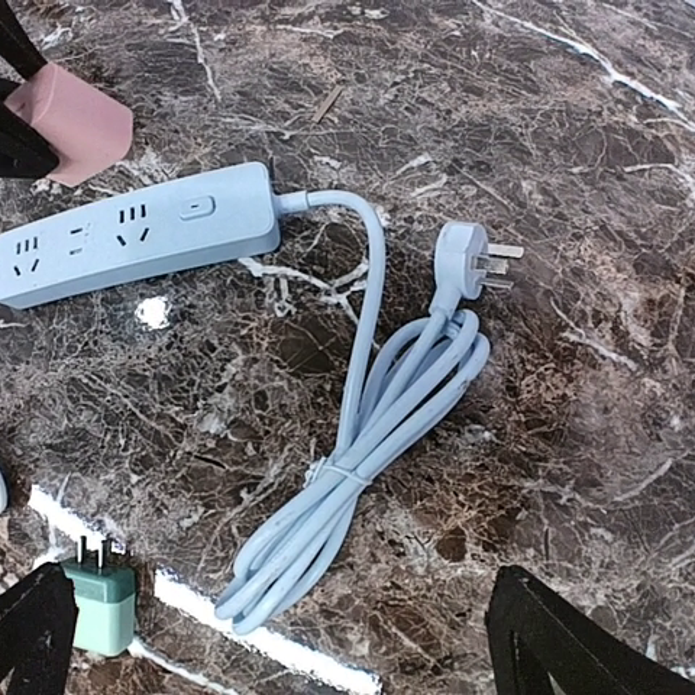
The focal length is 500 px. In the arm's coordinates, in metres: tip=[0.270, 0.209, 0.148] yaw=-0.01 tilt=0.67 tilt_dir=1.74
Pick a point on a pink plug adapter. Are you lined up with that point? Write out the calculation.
Pink plug adapter: at (84, 123)
Going straight down, the gripper lands at: (319, 531)
Error right in the picture ≈ -0.075 m
Error up in the picture ≈ 0.144 m
Picture right, in the arm's axes = (cos(yaw), sin(yaw)) = (cos(-0.01), sin(-0.01)) = (1.000, -0.010)
Picture up, in the arm's axes = (-sin(yaw), cos(yaw)) = (0.010, 1.000)
Move = error right · picture right + error up · picture up = -0.075 · (1.000, -0.010) + 0.144 · (0.010, 1.000) = (-0.074, 0.145) m
New position = tip + move = (0.270, 0.209) + (-0.074, 0.145) = (0.196, 0.354) m
Distance to move = √((-0.074)² + 0.145²) = 0.163 m
Lined up (within 0.02 m)? 0.163 ≥ 0.02, so no
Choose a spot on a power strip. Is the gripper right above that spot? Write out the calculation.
Power strip: at (210, 217)
Going straight down, the gripper lands at: (319, 531)
Error right in the picture ≈ -0.052 m
Error up in the picture ≈ 0.145 m
Picture right, in the arm's axes = (cos(yaw), sin(yaw)) = (cos(-0.01), sin(-0.01)) = (1.000, -0.010)
Picture up, in the arm's axes = (-sin(yaw), cos(yaw)) = (0.010, 1.000)
Move = error right · picture right + error up · picture up = -0.052 · (1.000, -0.010) + 0.145 · (0.010, 1.000) = (-0.051, 0.146) m
New position = tip + move = (0.270, 0.209) + (-0.051, 0.146) = (0.219, 0.355) m
Distance to move = √((-0.051)² + 0.146²) = 0.155 m
Lined up (within 0.02 m)? 0.155 ≥ 0.02, so no
